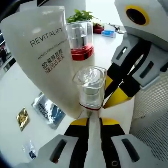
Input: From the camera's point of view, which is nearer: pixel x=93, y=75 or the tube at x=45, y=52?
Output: That would be the tube at x=45, y=52.
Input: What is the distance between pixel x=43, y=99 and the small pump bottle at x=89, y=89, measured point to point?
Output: Close to 186 mm.
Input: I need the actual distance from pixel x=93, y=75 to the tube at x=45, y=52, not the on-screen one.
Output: Just about 45 mm.
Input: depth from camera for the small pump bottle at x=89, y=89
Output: Around 65 mm.
